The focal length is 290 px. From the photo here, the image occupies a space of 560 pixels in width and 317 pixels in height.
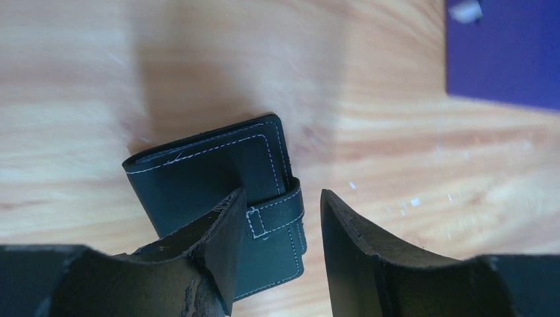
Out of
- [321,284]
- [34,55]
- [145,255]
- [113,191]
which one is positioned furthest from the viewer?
[321,284]

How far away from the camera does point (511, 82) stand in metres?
0.147

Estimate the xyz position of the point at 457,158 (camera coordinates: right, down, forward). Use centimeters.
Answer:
(13.6, -0.3, 22.4)

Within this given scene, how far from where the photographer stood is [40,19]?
10.6 cm

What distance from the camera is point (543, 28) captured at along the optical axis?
0.405 feet

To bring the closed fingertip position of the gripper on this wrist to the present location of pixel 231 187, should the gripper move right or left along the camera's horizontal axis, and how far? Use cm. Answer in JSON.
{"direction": "left", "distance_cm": 2.7}

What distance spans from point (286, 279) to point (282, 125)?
0.096 m

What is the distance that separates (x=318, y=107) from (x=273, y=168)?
0.044 metres

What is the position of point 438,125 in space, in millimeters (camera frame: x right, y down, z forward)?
(108, -26, 201)

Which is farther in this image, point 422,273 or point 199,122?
point 199,122

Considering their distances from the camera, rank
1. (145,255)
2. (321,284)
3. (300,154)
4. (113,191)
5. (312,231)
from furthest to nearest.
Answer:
(321,284) → (312,231) → (300,154) → (113,191) → (145,255)

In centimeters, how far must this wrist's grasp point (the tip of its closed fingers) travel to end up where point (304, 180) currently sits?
3.7

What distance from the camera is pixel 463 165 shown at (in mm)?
232

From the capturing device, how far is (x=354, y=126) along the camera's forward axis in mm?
177

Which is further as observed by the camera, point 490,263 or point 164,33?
point 164,33

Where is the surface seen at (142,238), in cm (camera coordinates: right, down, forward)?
(-8.3, 4.5, 16.5)

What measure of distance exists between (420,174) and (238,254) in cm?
16.0

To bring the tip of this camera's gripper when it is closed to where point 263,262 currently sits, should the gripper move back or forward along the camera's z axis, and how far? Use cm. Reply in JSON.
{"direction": "forward", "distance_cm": 1.9}

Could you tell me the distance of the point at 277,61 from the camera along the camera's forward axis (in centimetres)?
14.3

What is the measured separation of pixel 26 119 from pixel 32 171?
0.025m

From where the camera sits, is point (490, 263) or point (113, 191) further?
point (113, 191)

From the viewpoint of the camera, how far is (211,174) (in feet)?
0.475

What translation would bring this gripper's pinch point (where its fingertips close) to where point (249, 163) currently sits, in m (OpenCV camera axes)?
(-0.017, -0.016, -0.001)

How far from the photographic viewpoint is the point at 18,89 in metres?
0.114

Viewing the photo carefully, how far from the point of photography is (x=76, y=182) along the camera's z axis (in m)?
0.138

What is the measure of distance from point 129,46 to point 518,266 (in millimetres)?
141
